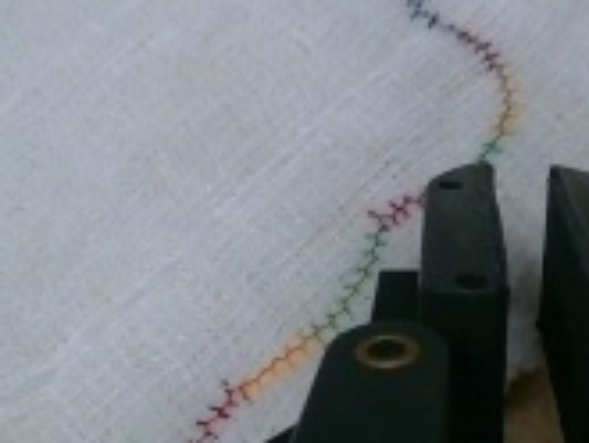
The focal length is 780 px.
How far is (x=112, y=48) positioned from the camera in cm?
14.5

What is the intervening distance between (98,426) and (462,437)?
0.193ft

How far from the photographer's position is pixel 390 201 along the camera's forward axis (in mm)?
118

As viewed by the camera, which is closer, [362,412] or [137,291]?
[362,412]

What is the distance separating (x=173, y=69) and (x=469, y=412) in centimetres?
8.7

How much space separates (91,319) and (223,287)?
20mm

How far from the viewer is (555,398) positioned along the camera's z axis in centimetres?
9.3

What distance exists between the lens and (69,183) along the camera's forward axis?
136 mm

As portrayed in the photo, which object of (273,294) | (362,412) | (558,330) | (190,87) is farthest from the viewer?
(190,87)

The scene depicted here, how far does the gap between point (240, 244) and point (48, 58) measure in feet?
0.175

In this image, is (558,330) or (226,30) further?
(226,30)

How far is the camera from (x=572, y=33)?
12.7cm

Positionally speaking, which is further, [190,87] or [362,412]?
[190,87]

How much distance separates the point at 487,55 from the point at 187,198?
55mm

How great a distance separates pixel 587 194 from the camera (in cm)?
8.7

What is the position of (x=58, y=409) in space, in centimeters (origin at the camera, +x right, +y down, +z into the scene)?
(-3.2, 2.6, 11.9)

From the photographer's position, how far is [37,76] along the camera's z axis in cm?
14.6

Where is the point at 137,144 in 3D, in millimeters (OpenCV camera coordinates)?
(-25, -13, 136)

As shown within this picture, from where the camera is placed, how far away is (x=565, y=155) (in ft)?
0.380

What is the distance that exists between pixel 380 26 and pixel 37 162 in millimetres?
61

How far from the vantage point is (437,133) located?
12.2 cm

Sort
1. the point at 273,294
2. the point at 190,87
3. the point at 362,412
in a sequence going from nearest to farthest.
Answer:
the point at 362,412 < the point at 273,294 < the point at 190,87

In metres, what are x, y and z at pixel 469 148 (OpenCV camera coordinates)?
(0.027, -0.011, 0.117)
